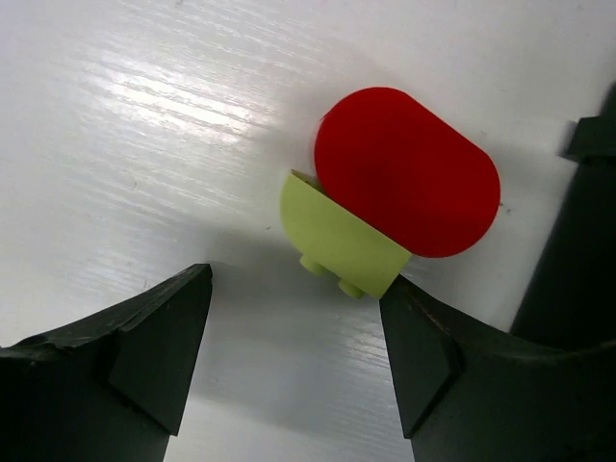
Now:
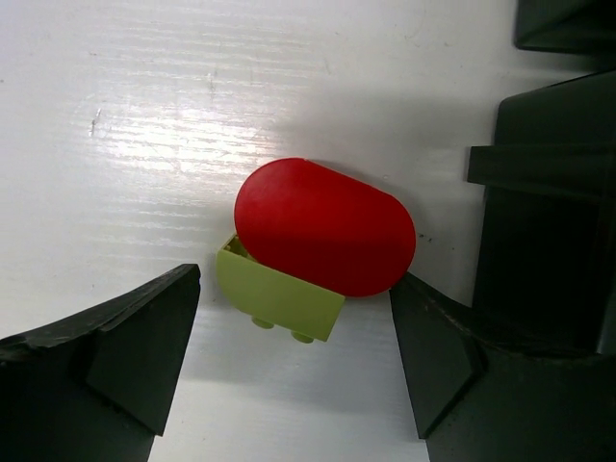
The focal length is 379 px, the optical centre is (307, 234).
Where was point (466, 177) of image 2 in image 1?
[563, 151]
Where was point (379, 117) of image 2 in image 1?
[492, 67]
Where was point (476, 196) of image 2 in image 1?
[566, 176]
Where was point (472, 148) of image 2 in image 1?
[581, 120]
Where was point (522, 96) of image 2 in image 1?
out of view
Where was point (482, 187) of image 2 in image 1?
[576, 165]
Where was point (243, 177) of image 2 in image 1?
[332, 96]
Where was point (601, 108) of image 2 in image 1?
out of view
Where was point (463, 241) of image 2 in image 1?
[540, 220]
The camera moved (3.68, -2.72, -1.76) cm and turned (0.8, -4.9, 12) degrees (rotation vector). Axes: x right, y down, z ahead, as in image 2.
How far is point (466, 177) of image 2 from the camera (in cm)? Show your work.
Same point in image 1: (563, 151)
Lens distortion: small
Corrected for the turn = (563, 151) rotated by (-0.8, 4.9, -12) degrees = (587, 94)
Disparity in x = 587 - 466 = 121 px
Pixels from centre = 587 - 307 = 280 px
Depth = (focal length * move right - pixels from centre * move ahead) / disparity = (379 * 3.68 - 280 * (-1.76)) / 121 = (1394.72 - (-492.8)) / 121 = 1887.52 / 121 = 15.6 cm
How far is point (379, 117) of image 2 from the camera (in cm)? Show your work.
Same point in image 1: (492, 67)
Lens distortion: small
Corrected for the turn = (492, 67) rotated by (-0.8, 4.9, -12) degrees = (492, 27)
Disparity in x = 492 - 379 = 113 px
Pixels from centre = 492 - 307 = 185 px
Depth = (focal length * move right - pixels from centre * move ahead) / disparity = (379 * 3.68 - 185 * (-1.76)) / 113 = (1394.72 - (-325.6)) / 113 = 1720.32 / 113 = 15.2 cm
